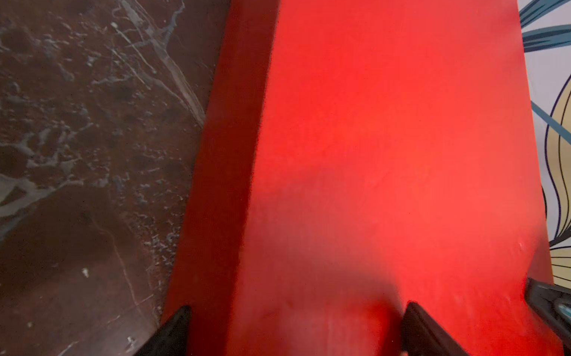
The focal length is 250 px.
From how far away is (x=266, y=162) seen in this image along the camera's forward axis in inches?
3.01

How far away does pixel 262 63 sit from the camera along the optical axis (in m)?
0.087

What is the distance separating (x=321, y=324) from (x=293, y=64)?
7.9cm

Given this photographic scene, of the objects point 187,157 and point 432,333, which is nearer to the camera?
point 432,333

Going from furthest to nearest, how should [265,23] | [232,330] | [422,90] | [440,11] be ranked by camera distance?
[440,11], [422,90], [265,23], [232,330]

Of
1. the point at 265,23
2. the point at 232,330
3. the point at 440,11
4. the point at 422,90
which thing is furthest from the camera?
the point at 440,11

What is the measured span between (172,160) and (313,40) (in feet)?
0.408

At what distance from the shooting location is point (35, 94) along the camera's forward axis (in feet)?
0.474

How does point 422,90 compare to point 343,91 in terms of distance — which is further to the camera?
point 422,90

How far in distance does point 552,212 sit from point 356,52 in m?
0.409

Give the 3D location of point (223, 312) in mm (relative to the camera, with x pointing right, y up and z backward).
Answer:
(-17, -34, -70)

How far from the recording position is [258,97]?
8.3 centimetres

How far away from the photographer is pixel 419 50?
131 mm

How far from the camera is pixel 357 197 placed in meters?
0.093

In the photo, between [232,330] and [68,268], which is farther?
[68,268]

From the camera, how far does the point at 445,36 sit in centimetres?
15.0

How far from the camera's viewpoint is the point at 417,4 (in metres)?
0.137

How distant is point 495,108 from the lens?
0.179m

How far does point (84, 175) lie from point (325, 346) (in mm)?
155

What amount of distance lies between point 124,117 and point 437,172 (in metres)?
0.187

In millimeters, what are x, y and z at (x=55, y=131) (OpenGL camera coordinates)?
(-128, 25, -146)

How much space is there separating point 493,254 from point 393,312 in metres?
0.099

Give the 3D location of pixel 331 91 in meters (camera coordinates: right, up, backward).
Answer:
(0.018, 0.031, -0.093)
